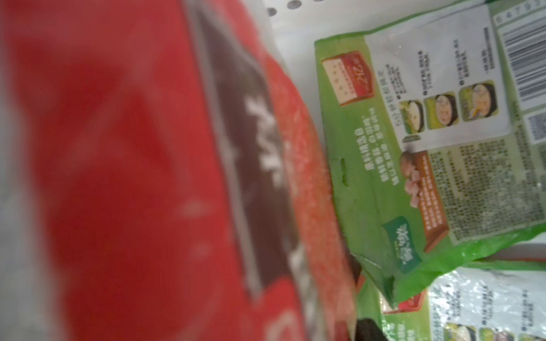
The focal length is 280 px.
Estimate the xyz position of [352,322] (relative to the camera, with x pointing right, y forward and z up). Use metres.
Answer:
(0.028, 0.092, -0.050)

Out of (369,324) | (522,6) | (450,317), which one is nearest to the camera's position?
(369,324)

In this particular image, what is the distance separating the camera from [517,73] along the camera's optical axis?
116 mm

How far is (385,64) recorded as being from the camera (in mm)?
134

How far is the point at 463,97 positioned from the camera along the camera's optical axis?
0.122 meters

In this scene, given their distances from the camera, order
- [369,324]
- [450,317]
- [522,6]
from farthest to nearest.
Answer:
[450,317], [522,6], [369,324]

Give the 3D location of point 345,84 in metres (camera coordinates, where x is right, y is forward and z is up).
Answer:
(0.038, 0.140, 0.041)

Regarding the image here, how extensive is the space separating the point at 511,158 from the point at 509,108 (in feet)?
0.070

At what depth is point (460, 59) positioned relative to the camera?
0.411ft

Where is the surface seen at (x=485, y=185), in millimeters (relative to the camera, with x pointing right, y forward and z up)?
(103, 122, -7)

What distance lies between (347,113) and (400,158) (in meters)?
0.034

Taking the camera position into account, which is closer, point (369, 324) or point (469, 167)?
point (369, 324)

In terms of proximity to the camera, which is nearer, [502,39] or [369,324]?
[369,324]

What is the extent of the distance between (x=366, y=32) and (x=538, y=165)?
10.2 cm

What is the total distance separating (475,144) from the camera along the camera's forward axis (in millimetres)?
121

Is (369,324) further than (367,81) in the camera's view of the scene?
No

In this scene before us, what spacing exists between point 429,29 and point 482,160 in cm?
6.5

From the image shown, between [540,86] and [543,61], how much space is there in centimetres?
1.0

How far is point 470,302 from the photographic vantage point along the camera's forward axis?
0.434 feet

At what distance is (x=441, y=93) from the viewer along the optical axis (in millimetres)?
126

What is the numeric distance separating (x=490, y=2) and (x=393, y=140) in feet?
0.240

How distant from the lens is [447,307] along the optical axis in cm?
13.8

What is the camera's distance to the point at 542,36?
0.113 metres
